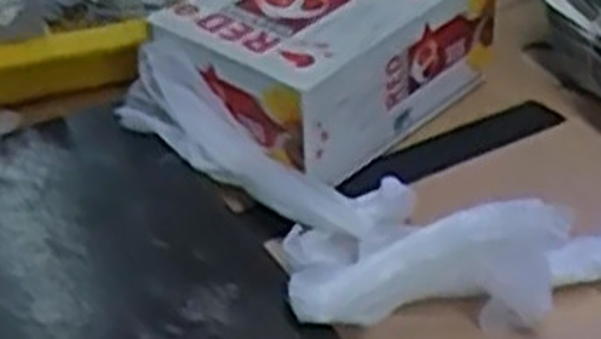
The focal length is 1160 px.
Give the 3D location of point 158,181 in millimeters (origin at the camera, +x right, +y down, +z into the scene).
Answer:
(-65, 6, 547)

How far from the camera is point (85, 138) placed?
57.9 cm

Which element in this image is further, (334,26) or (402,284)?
(334,26)

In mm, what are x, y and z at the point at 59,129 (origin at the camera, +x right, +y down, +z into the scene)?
(-117, -19, 584)

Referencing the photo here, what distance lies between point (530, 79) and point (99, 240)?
27.7cm

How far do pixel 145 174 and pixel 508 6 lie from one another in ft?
0.917

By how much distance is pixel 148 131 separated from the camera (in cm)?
56.3

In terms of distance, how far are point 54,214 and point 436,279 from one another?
0.177 meters

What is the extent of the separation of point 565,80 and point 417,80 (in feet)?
0.360

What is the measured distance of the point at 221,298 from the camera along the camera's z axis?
491 mm

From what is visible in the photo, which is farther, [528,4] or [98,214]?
[528,4]

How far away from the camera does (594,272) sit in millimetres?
507

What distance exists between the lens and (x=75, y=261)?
1.657 feet

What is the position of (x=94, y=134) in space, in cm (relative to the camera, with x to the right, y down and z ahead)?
(-10.0, -1.7, 58.2)

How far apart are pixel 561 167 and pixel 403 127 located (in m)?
0.084

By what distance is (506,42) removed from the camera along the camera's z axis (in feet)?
2.241

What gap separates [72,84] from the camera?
0.616 meters

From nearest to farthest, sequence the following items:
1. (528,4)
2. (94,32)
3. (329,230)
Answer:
(329,230) < (94,32) < (528,4)

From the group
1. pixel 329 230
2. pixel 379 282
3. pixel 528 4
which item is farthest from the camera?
pixel 528 4

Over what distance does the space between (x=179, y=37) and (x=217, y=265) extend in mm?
125

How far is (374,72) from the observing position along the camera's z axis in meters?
0.563

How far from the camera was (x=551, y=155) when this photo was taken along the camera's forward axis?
1.971ft

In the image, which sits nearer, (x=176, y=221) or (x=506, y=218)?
(x=506, y=218)
